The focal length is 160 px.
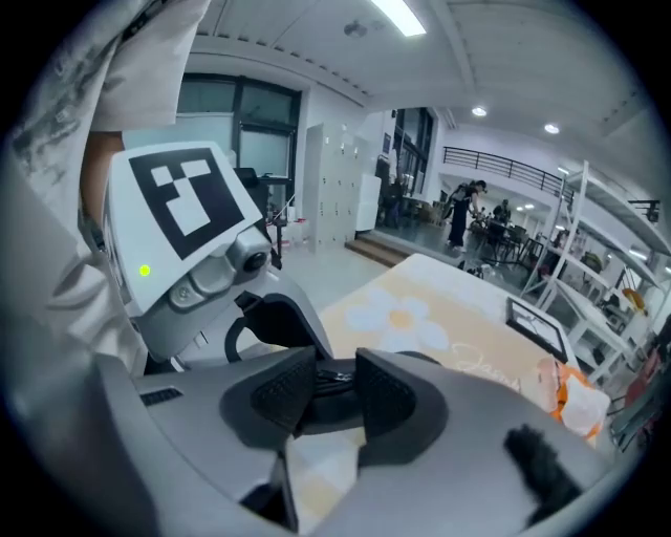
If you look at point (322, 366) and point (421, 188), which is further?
point (421, 188)

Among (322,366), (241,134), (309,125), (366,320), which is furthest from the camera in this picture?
(309,125)

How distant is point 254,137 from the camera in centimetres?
159.8

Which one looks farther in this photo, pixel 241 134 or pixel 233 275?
pixel 241 134

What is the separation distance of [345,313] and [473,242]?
4.04 meters

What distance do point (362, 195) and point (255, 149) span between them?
1753 mm

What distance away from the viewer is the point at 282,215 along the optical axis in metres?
2.29

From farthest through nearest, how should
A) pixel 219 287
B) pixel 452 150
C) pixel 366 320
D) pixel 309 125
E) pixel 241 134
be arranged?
pixel 452 150 > pixel 309 125 > pixel 241 134 > pixel 366 320 > pixel 219 287

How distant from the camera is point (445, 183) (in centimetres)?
371.1

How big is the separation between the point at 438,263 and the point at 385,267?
161.3 cm

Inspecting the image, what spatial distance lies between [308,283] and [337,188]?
1401 millimetres

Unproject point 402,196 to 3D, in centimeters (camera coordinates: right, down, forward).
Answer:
(134.8, -154.1, 308.5)

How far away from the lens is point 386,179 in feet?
8.83

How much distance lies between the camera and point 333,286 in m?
1.63

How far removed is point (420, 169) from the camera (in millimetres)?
3931

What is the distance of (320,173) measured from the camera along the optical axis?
1.82 meters

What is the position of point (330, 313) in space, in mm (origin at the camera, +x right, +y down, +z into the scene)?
(-14, 76, 261)

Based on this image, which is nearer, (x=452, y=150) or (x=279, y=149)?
(x=279, y=149)

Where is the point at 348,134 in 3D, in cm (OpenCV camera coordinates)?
(12.8, -184.6, 179.0)

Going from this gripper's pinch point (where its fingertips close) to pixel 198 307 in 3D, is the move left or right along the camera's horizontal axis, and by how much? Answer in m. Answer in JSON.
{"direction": "left", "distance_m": 0.069}

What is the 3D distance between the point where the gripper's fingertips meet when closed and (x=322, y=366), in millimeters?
34

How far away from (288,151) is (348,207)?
4.153ft

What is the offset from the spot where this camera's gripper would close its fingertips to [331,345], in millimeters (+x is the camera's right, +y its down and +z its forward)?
(-3, 54, 97)

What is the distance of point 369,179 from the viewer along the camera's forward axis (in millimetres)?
2414

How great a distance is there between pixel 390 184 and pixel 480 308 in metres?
3.10

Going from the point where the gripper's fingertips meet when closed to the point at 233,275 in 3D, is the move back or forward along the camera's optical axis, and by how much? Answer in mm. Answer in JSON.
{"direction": "back", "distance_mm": 24}

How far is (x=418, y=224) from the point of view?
3.86 metres
